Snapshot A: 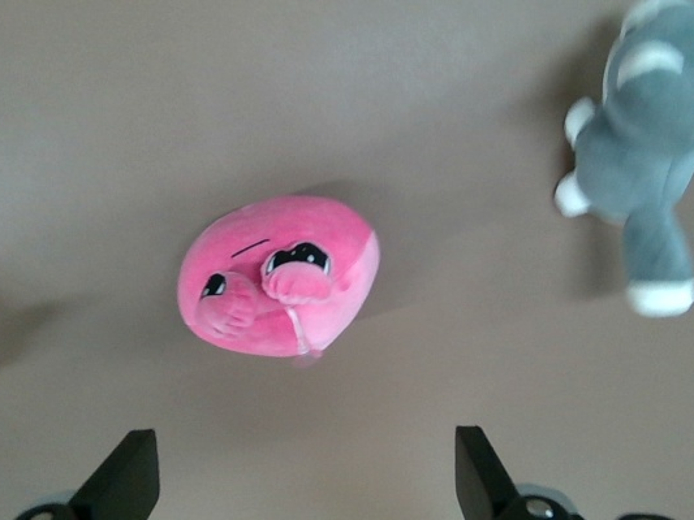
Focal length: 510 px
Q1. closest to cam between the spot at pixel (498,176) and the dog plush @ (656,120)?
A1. The dog plush @ (656,120)

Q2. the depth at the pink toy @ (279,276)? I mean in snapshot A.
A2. 0.357 meters

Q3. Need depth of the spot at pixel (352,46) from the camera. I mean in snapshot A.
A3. 0.486 meters

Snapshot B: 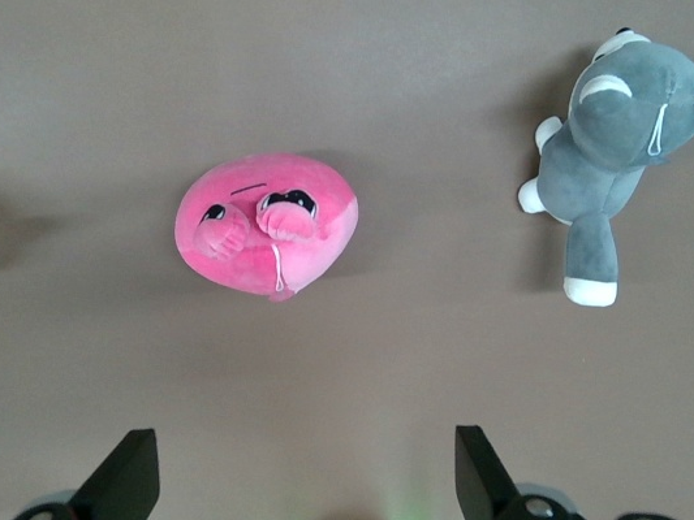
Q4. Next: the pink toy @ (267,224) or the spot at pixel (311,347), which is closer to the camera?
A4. The pink toy @ (267,224)

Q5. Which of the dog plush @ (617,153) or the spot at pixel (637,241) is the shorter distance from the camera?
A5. The dog plush @ (617,153)

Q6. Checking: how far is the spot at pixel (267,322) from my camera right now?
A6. 0.644 meters

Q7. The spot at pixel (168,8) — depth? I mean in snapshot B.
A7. 0.534 meters

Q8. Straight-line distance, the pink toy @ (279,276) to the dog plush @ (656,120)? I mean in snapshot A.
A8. 0.312 meters

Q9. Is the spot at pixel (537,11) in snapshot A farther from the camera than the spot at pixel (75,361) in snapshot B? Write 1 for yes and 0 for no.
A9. 0

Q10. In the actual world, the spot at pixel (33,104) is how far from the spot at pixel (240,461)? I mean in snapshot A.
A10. 0.457 meters

